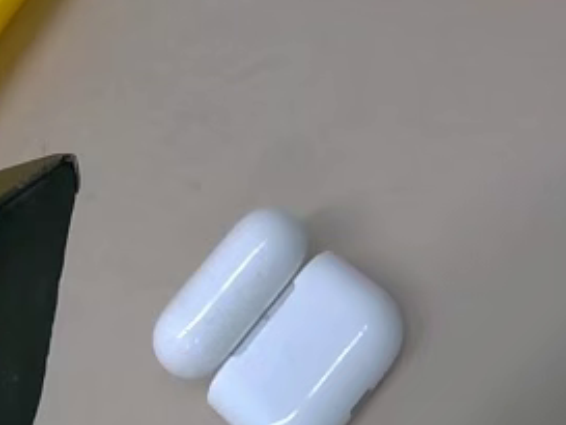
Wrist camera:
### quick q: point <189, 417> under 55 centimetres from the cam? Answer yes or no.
yes

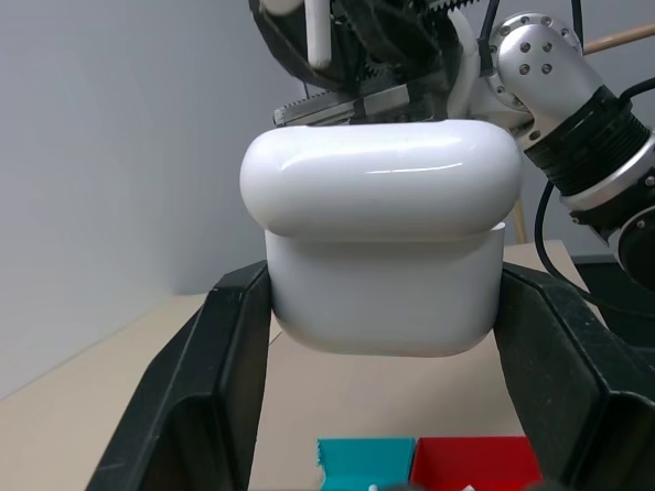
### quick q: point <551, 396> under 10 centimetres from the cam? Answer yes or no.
yes

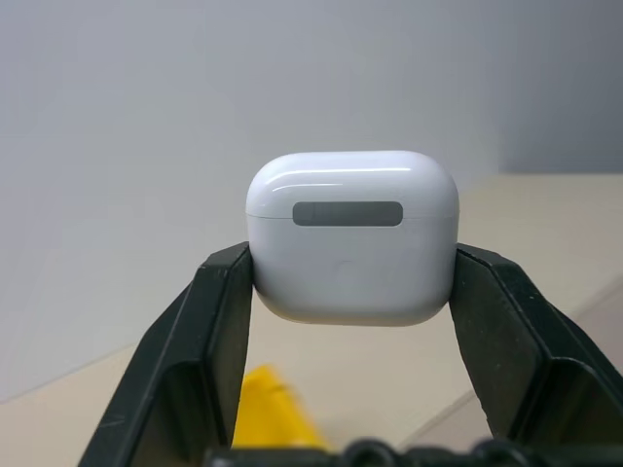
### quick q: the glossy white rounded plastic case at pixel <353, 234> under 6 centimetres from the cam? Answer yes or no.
no

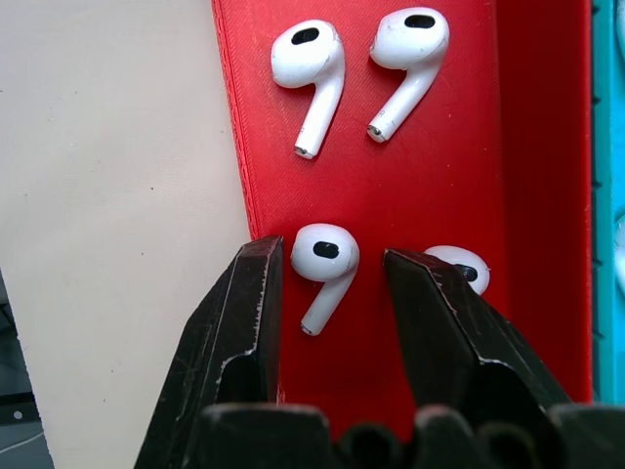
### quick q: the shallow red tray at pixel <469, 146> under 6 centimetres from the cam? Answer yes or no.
no

